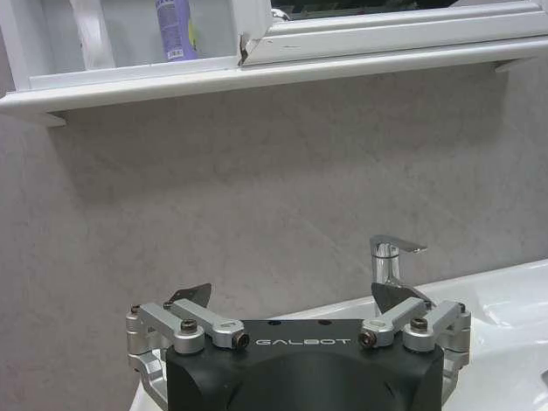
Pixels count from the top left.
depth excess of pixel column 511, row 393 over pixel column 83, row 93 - 101 millimeters.
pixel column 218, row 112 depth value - 544 millimeters.
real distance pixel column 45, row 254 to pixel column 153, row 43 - 362 millimeters.
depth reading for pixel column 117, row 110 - 520 millimeters.
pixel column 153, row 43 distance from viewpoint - 519 millimeters.
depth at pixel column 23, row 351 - 528 millimeters.
